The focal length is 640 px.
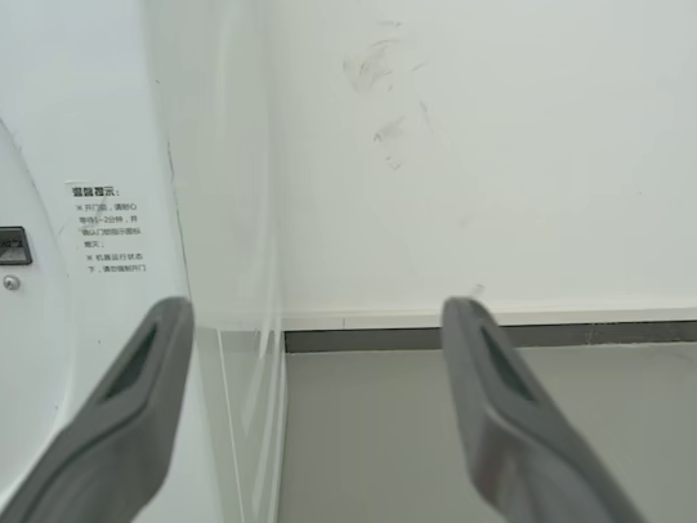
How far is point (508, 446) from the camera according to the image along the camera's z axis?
86 millimetres

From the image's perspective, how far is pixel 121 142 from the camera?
28.9 centimetres

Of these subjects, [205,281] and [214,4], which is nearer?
[205,281]

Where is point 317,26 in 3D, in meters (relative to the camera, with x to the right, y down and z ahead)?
(-0.043, -0.312, 0.850)

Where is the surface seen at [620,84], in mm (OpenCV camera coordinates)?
(364, -240, 887)

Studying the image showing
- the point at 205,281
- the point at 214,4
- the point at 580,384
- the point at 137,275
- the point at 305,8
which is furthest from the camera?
the point at 580,384

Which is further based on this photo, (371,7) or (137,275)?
(371,7)

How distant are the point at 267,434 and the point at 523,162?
0.536 metres

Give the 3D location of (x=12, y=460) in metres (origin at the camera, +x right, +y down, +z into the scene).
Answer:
(-0.223, 0.131, 0.403)

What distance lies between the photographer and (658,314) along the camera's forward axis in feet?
3.373

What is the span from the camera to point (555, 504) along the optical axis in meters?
0.076

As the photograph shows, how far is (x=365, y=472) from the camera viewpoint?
0.828 meters

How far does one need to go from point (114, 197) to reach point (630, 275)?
2.952ft

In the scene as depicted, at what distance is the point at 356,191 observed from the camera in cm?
95.3

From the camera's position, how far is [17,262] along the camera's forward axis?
336 millimetres

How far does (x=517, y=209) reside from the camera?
965mm

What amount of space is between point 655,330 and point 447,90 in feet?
1.725

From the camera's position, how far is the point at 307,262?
3.296 feet

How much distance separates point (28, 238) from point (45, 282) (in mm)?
26

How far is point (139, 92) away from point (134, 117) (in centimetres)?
1.2

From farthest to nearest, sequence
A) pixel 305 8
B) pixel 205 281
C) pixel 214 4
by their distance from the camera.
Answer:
pixel 305 8
pixel 214 4
pixel 205 281

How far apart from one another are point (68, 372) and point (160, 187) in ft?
0.430

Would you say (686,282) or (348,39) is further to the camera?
(686,282)
